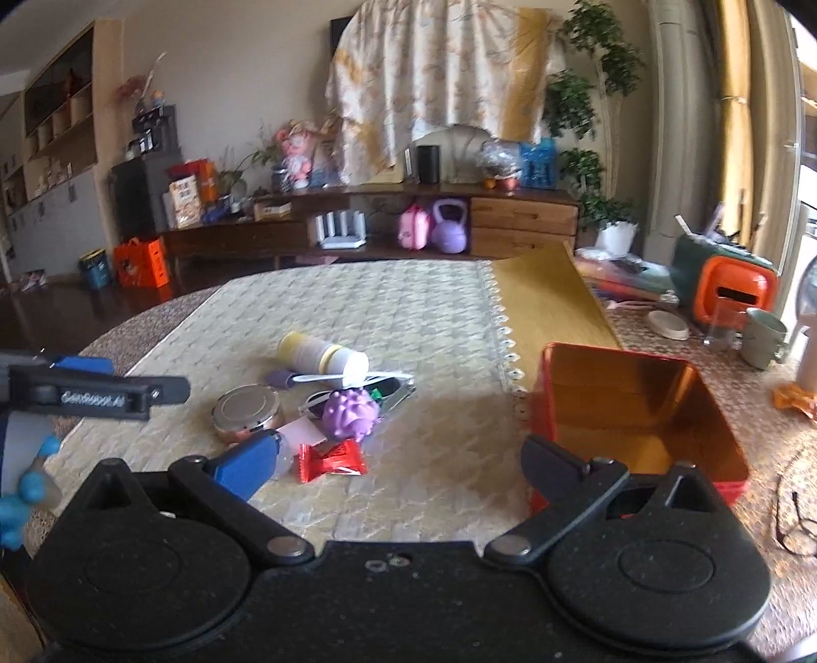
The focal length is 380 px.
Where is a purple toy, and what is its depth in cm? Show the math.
Location: (350, 413)
Endpoints: (323, 411), (378, 418)
Size in pixels = sqrt((378 - 323)^2 + (418 - 411)^2) = 55 px
True size ≈ 4.9 cm
Distance from the camera = focal length * true size / size in pixels = 380 * 4.9 / 55 = 33.9 cm
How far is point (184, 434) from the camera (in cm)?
35.7
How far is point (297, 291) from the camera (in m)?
0.669
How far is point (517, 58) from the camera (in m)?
1.423
